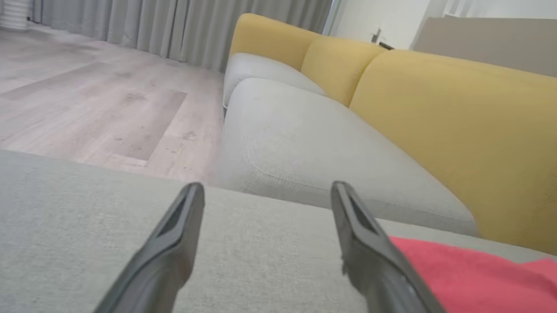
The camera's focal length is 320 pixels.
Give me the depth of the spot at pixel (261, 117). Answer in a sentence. From the viewpoint of this photo, the spot at pixel (261, 117) is 34 in away.
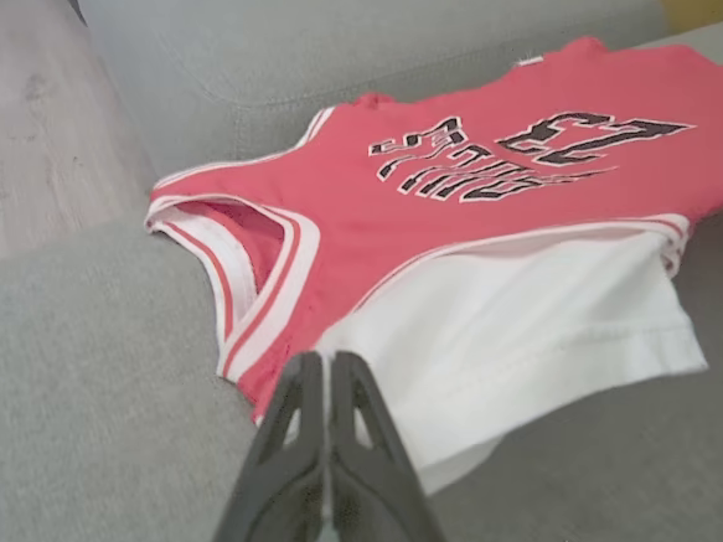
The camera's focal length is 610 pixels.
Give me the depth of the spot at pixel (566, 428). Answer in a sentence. From the viewpoint of this photo, the spot at pixel (566, 428) is 9 in away.
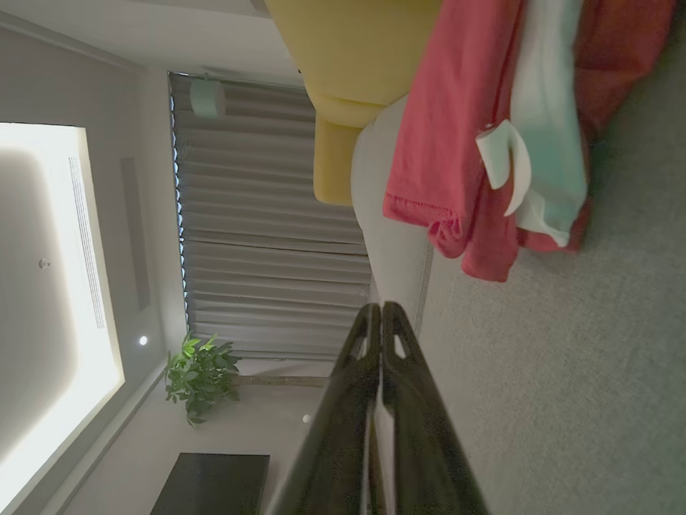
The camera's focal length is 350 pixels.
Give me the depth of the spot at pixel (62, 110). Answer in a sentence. From the viewpoint of this photo, the spot at pixel (62, 110) is 100 in away.
